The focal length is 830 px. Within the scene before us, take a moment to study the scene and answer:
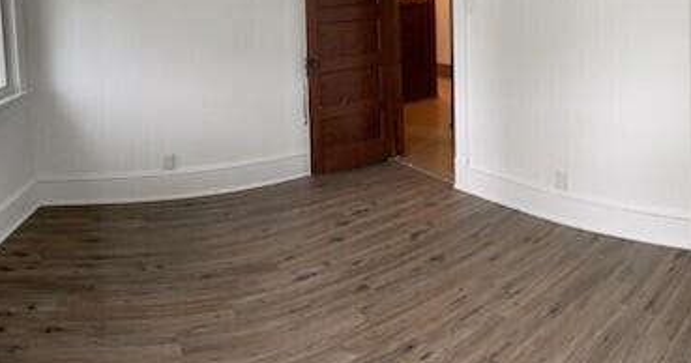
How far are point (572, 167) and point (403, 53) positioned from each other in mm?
4722

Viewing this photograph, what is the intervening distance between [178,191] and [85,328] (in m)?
2.37

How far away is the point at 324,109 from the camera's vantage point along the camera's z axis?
21.8 feet

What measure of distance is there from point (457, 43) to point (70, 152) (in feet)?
9.30

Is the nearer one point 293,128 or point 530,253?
point 530,253

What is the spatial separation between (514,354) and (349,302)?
37.9 inches

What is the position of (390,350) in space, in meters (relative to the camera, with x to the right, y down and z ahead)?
(0.19, 0.72, 3.57)

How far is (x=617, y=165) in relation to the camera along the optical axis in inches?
190

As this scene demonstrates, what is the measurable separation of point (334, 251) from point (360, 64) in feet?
7.66

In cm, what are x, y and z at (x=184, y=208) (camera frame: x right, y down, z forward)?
(-112, 19, 594)

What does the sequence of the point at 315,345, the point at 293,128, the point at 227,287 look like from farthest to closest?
1. the point at 293,128
2. the point at 227,287
3. the point at 315,345

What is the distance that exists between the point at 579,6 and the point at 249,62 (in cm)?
258

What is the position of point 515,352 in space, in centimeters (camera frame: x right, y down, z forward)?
(72, 72, 347)

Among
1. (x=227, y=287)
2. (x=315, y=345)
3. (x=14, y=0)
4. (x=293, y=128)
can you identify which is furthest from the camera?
(x=293, y=128)

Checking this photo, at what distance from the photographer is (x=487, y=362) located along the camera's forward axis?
3401mm

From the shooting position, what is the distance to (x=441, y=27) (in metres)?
10.5

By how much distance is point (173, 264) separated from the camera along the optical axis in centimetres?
478

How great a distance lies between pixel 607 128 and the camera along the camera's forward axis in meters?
4.84

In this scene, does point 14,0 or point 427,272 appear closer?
point 427,272

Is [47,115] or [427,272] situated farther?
[47,115]

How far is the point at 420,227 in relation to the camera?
17.2ft

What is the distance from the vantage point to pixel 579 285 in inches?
163

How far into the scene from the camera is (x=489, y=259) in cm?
460
